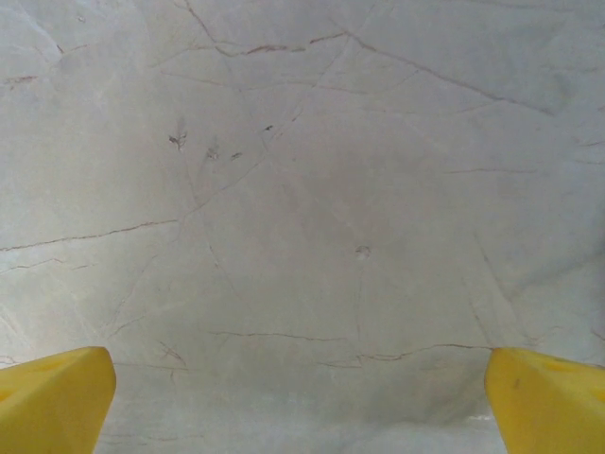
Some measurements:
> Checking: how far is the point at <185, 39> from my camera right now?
roughly 105 millimeters
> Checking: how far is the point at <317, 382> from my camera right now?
roughly 108 millimeters
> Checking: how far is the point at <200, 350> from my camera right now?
roughly 110 millimeters
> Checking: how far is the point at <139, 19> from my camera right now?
roughly 105 millimeters
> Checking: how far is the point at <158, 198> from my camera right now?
roughly 108 millimeters
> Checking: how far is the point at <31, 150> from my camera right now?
roughly 110 millimeters
